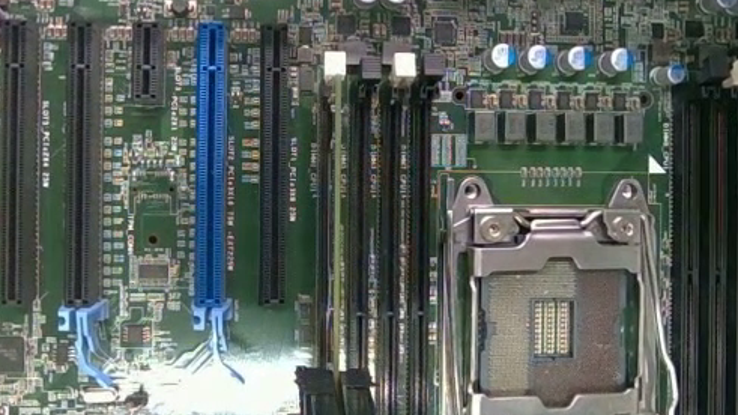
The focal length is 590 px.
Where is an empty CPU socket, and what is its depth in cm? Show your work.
Position in the image: (556, 319)
Edges: (448, 322), (657, 326)
Apparent span = sqrt((657 - 448)**2 + (326 - 322)**2) = 209 px
Actual span ~ 7.5 cm
Distance = focal length * actual span / apparent span = 590 * 7.5 / 209 = 21.2 cm
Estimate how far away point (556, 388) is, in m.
0.202
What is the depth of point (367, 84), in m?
0.187
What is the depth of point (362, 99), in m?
0.196
